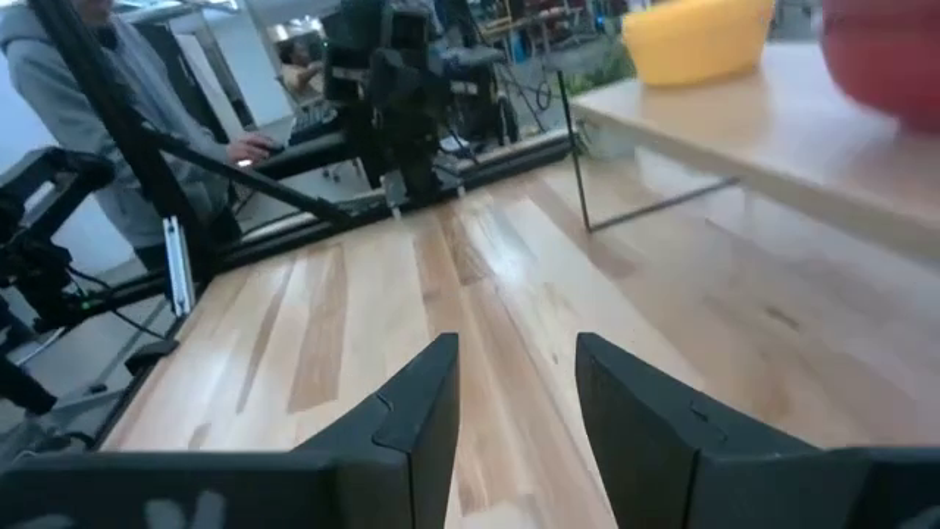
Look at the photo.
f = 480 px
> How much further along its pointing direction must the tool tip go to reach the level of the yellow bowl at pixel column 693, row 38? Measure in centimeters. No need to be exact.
About 31 cm.
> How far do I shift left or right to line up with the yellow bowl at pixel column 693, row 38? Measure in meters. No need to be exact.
Close to 0.16 m to the right.
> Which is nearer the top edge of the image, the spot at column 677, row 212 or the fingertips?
The spot at column 677, row 212 is nearer the top of the image than the fingertips.
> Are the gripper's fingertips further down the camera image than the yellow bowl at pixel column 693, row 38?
Yes.
